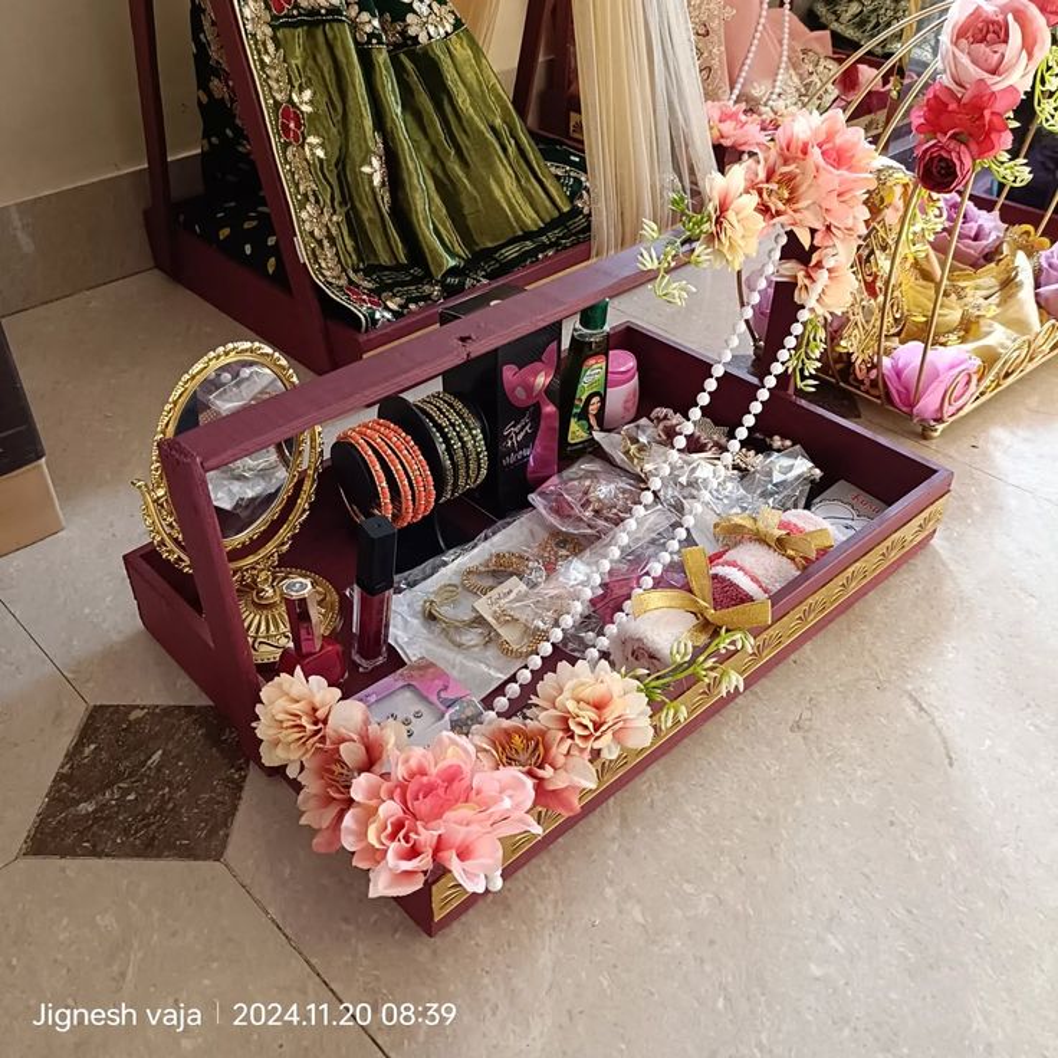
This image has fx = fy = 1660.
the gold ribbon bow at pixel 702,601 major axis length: 9.1cm
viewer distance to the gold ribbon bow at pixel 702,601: 109.5cm
